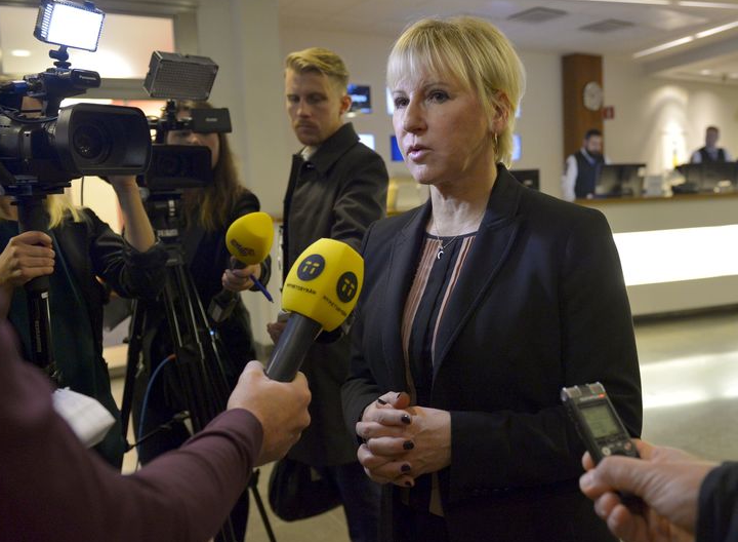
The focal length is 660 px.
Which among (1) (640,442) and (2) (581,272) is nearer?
(1) (640,442)

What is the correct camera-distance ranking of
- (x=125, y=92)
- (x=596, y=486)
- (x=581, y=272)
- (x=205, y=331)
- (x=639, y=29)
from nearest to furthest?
(x=596, y=486) → (x=581, y=272) → (x=205, y=331) → (x=125, y=92) → (x=639, y=29)

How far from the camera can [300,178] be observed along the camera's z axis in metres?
2.02

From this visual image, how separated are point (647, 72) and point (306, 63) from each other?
963 cm

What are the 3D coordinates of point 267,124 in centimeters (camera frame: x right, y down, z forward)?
(-85, -122, 549)

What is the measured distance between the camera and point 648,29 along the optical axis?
26.2ft

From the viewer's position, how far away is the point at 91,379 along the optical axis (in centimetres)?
147

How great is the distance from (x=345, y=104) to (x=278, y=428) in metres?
1.48

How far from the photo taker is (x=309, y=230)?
1.91 m

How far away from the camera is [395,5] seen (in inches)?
253

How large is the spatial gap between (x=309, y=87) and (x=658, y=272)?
4563mm

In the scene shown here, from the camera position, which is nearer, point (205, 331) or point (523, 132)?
point (205, 331)

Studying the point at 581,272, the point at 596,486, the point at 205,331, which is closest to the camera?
the point at 596,486

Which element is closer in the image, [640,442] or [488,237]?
[640,442]

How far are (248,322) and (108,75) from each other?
3789mm

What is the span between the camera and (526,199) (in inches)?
45.0

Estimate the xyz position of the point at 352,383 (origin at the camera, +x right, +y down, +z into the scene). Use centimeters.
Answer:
(-3, 22, 129)

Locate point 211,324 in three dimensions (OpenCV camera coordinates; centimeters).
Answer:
(-45, 15, 187)

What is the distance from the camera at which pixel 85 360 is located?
1.47 m

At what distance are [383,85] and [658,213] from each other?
3.62 m

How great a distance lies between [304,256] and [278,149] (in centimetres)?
477

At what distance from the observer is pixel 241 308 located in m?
2.01

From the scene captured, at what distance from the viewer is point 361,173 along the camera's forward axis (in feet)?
6.26
